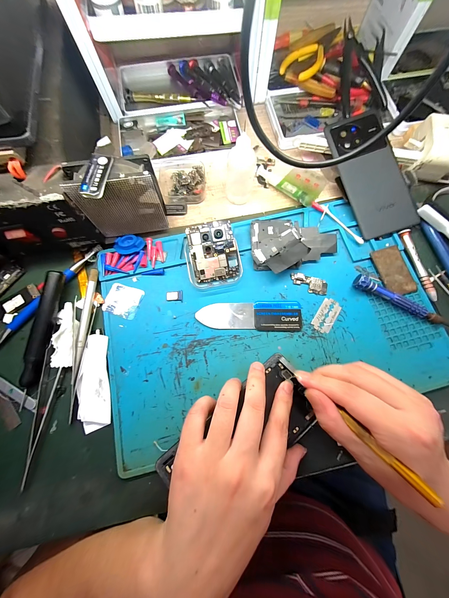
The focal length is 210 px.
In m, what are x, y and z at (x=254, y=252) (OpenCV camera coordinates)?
(0.037, -0.057, 0.255)

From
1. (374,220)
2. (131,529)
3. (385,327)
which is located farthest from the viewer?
(374,220)

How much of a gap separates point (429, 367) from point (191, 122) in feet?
1.487

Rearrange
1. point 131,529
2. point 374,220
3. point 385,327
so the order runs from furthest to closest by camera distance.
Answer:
1. point 374,220
2. point 385,327
3. point 131,529

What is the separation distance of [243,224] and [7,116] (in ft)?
0.800

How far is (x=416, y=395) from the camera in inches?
6.57

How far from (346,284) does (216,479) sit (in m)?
0.238

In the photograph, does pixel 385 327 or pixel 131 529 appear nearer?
pixel 131 529

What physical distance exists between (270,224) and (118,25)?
0.914 feet

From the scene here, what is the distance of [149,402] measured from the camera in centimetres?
21.9

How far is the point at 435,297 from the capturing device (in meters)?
0.246

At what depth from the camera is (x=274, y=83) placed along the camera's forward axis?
0.339m

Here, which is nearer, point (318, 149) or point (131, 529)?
point (131, 529)

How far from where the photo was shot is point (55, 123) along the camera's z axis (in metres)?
0.205

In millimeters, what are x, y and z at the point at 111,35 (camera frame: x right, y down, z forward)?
(-130, -302, 240)

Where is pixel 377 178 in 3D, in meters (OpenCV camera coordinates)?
(0.195, -0.153, 0.265)

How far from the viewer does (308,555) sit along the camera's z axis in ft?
0.852

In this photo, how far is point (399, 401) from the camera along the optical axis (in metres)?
0.159

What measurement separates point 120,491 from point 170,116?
47.6 centimetres

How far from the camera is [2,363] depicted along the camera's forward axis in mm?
229

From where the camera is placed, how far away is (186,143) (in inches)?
12.15

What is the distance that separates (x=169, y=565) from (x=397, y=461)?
6.69 inches
